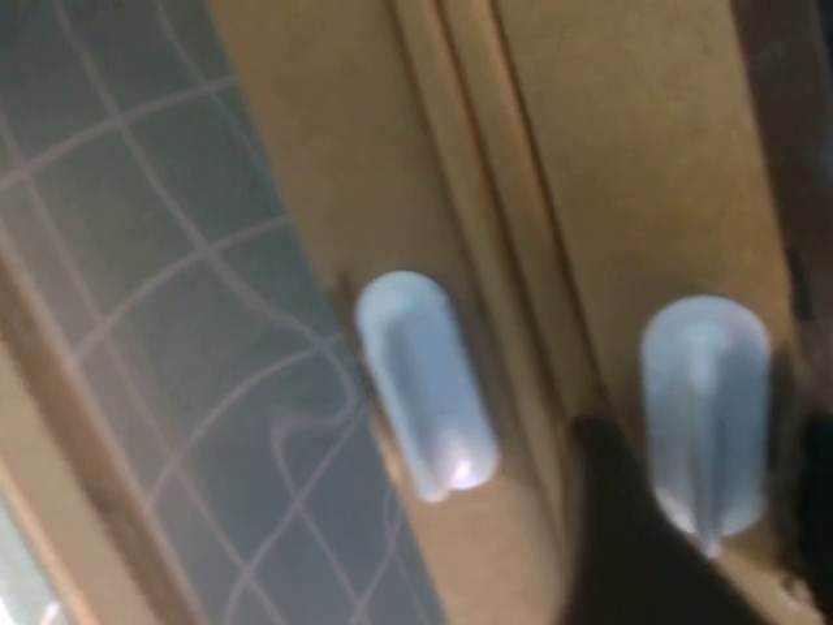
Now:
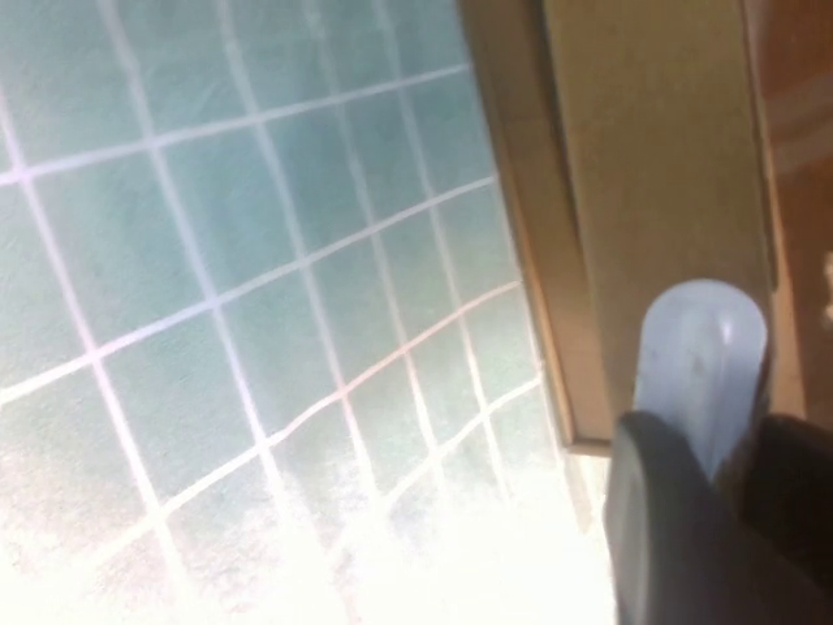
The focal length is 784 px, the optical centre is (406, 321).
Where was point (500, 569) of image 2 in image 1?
out of view
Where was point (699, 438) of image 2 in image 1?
moved
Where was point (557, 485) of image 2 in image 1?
out of view
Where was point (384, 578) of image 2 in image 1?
out of view
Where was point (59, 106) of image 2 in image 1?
out of view
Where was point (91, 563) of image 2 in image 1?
out of view
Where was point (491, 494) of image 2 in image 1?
out of view
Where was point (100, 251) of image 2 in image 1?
out of view
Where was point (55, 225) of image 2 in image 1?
out of view
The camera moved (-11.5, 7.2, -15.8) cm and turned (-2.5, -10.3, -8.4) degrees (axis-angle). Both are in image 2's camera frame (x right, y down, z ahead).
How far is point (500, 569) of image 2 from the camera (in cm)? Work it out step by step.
Same point in image 1: out of view, so can't triangulate
Depth by eye ≈ 35.3 cm
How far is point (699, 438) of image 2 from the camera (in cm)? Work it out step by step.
Same point in image 1: it moved, so can't triangulate
Depth by eye ≈ 10.3 cm
